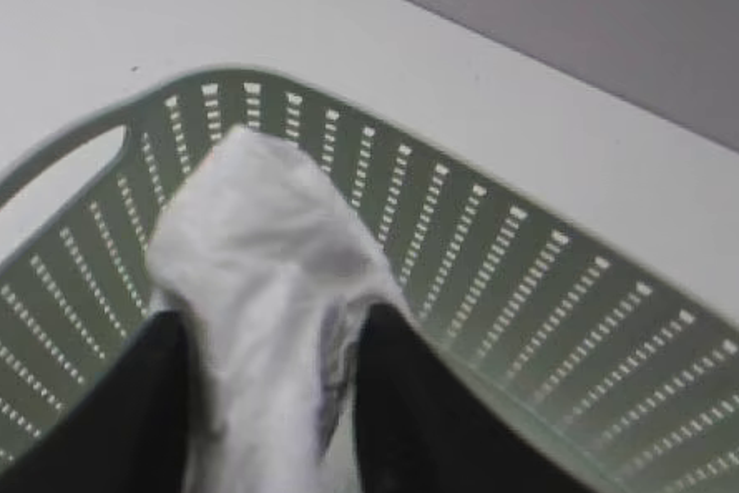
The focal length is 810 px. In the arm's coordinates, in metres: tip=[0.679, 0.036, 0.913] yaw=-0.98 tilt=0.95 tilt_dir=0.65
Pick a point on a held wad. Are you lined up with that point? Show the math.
Held wad: pixel (266, 341)
Spot straight below the gripper: (276, 379)
Offset right in the image ~ -0.001 m
Offset up in the image ~ 0.004 m
Image right, in the arm's axes = (cos(yaw), sin(yaw)) = (cos(-0.98), sin(-0.98)) = (0.557, -0.830)
Image up, in the arm's axes = (-sin(yaw), cos(yaw)) = (0.830, 0.557)
Move = offset right * image right + offset up * image up = -0.001 * (0.557, -0.830) + 0.004 * (0.830, 0.557) = (0.003, 0.003) m
Goal = tip + move = (0.679, 0.036) + (0.003, 0.003) = (0.682, 0.039) m
Length of the move = sqrt(0.003**2 + 0.003**2) = 0.004 m
Lined up (within 0.02 m)? 0.004 < 0.02, so yes
